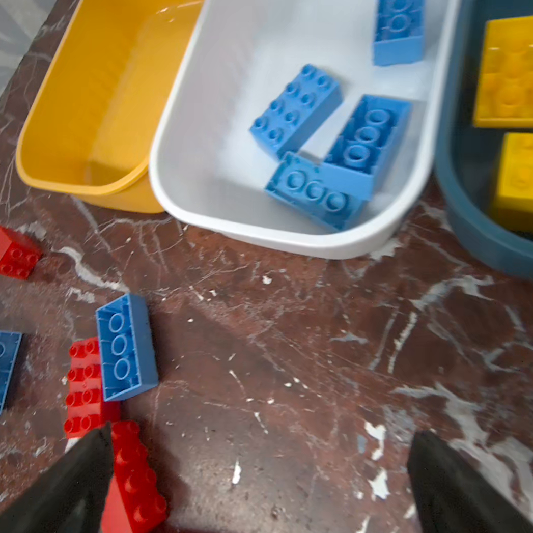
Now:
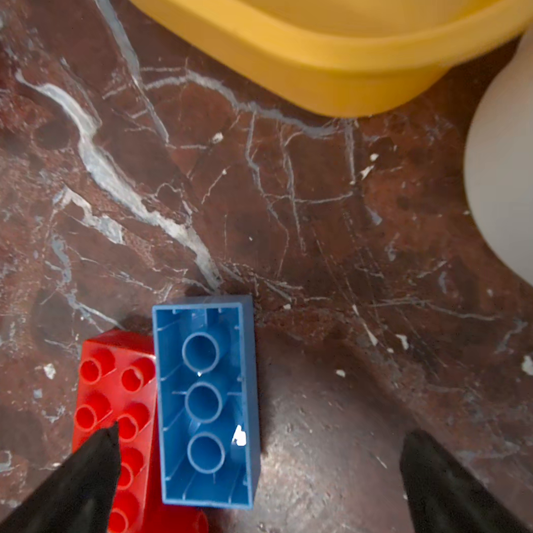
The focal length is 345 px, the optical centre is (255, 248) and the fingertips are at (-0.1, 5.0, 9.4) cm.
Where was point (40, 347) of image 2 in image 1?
[60, 369]
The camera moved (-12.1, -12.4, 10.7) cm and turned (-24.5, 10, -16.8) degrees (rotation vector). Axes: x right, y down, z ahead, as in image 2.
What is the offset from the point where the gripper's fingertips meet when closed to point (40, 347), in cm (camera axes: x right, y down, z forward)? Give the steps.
Match in image 1: (60, 369)
Lens distortion: small
Corrected for the turn = (60, 369) rotated by (24.5, -10, 16.8) degrees = (-31, 147)
Disparity in y = 147 - 347 = -200 px
Pixels from centre = 147 - 248 = -101 px
Depth = (focal length * move down - pixels from centre * move ahead) / disparity = (345 * (-12.4) - (-101) * 10.7) / (-200) = (-4278 - (-1080.7)) / (-200) = -3197.3 / (-200) = 16.0 cm
Right of the camera: about -10.0 cm
Down from the camera: about 4.3 cm
From the fingertips = (right, down, depth) - fingertips = (-10.0, 4.3, 16.0) - (-0.1, 5.0, 9.4) = (-9.9, -0.7, 6.6) cm
Would closing now pinch that exact spot? no
